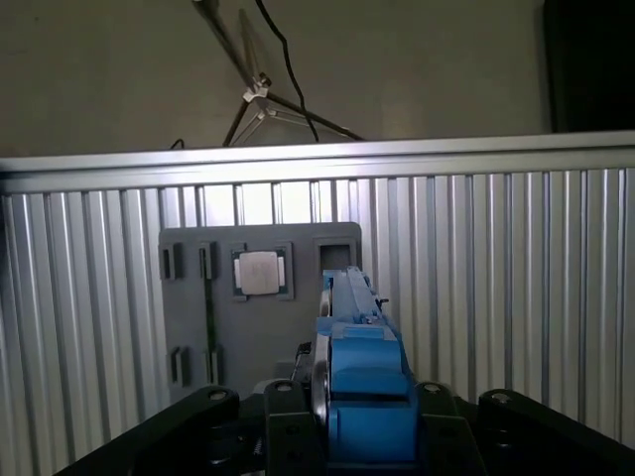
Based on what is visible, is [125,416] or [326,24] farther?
[326,24]

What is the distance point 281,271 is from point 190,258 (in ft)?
0.304

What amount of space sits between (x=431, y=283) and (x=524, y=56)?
1.105 meters

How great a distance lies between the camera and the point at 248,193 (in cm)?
40.1

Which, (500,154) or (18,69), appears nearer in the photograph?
(500,154)

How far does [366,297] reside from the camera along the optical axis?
17.8 cm

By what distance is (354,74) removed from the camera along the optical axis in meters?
1.169

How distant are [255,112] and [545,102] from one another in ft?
2.847

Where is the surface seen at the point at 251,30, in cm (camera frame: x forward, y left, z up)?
(115.9, 19.4, 63.4)

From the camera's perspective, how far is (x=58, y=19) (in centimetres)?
119.5

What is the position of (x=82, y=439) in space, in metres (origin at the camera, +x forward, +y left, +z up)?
(0.416, 0.251, -0.210)

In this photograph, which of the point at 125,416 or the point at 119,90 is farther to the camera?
the point at 119,90

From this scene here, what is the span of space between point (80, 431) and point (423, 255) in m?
0.409

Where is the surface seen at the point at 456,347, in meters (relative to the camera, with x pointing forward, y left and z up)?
(0.411, -0.147, -0.109)

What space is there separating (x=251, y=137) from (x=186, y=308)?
0.831 meters

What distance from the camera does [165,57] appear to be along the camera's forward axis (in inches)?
46.91

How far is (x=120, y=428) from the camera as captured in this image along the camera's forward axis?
16.35 inches

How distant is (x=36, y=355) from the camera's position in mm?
411

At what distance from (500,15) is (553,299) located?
111.2 cm

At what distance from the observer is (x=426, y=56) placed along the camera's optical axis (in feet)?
3.833

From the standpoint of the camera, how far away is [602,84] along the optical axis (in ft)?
3.443
